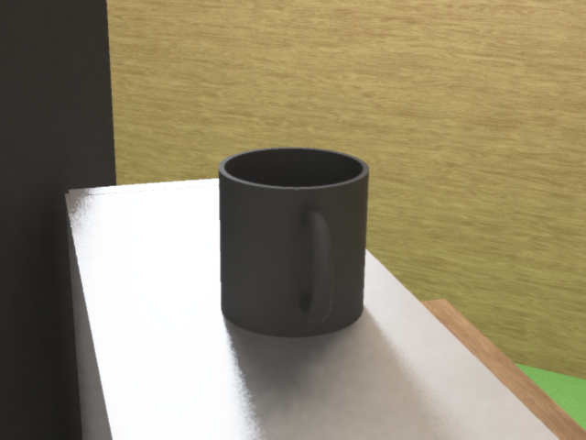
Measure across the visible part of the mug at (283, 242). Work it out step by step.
Real span ≈ 7.8 cm
Edge pixels: (220, 242), (365, 242)
Span in pixels = 365 - 220 = 145 px
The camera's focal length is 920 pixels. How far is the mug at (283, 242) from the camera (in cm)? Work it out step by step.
Depth = focal length · real span / span in pixels = 920 · 7.8 / 145 = 49.5 cm
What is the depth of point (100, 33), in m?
0.778
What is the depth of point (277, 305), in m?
0.478
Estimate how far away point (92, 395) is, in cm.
53.5
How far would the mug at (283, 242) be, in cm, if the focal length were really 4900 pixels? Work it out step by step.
Depth = focal length · real span / span in pixels = 4900 · 7.8 / 145 = 263.6 cm
